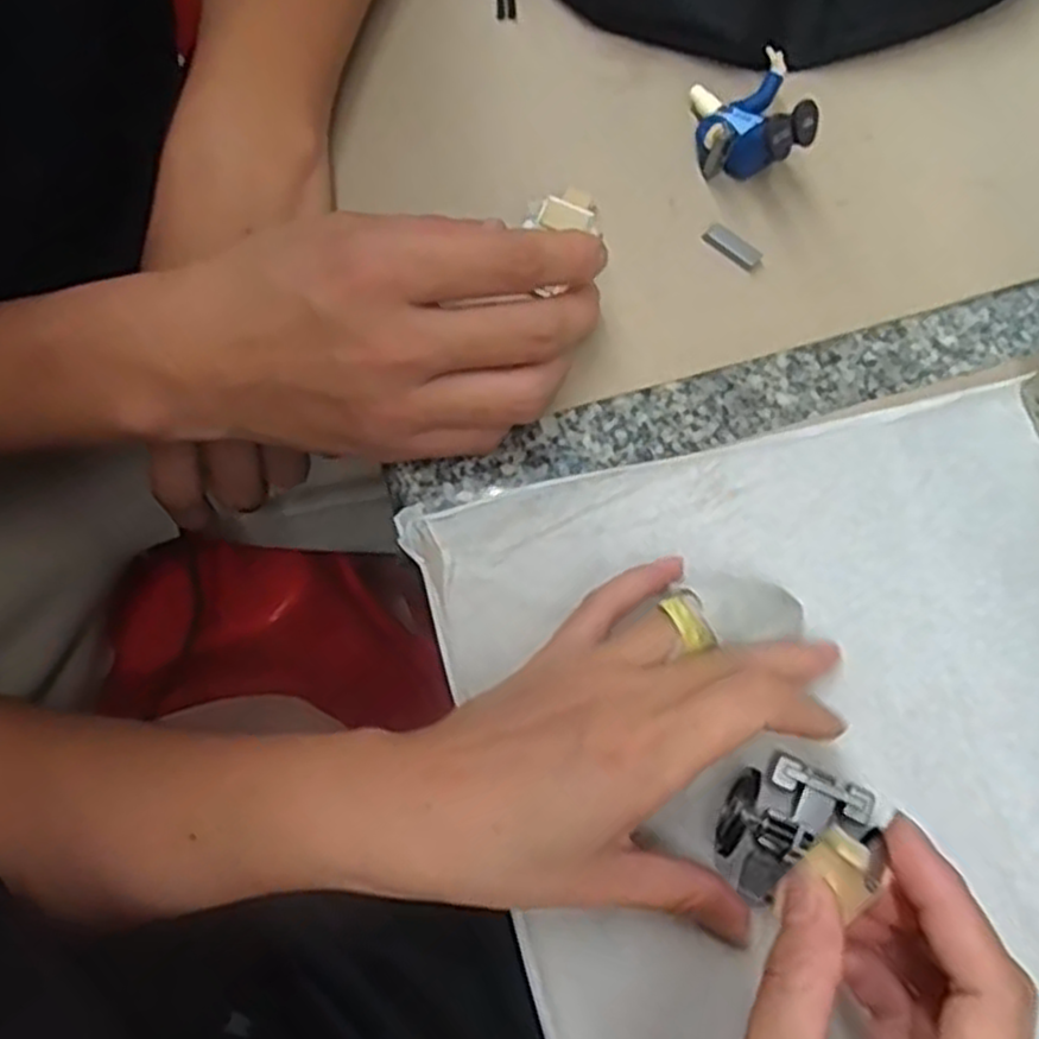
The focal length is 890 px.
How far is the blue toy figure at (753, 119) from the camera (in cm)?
35.6
